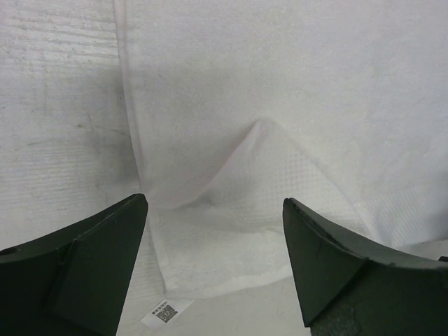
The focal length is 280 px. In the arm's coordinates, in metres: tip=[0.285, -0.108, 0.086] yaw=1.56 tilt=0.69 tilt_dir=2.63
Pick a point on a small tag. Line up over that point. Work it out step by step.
Small tag: at (169, 309)
Spot straight below the gripper: (184, 169)
Error right in the image ≈ -0.018 m
Error up in the image ≈ -0.135 m
Image right, in the arm's axes = (cos(yaw), sin(yaw)) = (cos(1.56), sin(1.56)) = (0.011, 1.000)
Image up, in the arm's axes = (-sin(yaw), cos(yaw)) = (-1.000, 0.011)
Move = error right × image right + error up × image up = -0.018 × (0.011, 1.000) + (-0.135) × (-1.000, 0.011) = (0.135, -0.019) m
Goal = tip + move = (0.285, -0.108) + (0.135, -0.019) = (0.420, -0.127) m
Distance to move = √(0.135² + (-0.019)²) = 0.136 m
Already lined up (within 0.02 m)? 0.136 ≥ 0.02, so no
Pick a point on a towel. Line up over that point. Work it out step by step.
Towel: at (341, 80)
Spot straight below the gripper: (184, 169)
Error right in the image ≈ 0.133 m
Error up in the image ≈ 0.066 m
Image right, in the arm's axes = (cos(yaw), sin(yaw)) = (cos(1.56), sin(1.56)) = (0.011, 1.000)
Image up, in the arm's axes = (-sin(yaw), cos(yaw)) = (-1.000, 0.011)
Move = error right × image right + error up × image up = 0.133 × (0.011, 1.000) + 0.066 × (-1.000, 0.011) = (-0.065, 0.134) m
Goal = tip + move = (0.285, -0.108) + (-0.065, 0.134) = (0.220, 0.026) m
Distance to move = √((-0.065)² + 0.134²) = 0.149 m
Already lined up (within 0.02 m)? 0.149 ≥ 0.02, so no
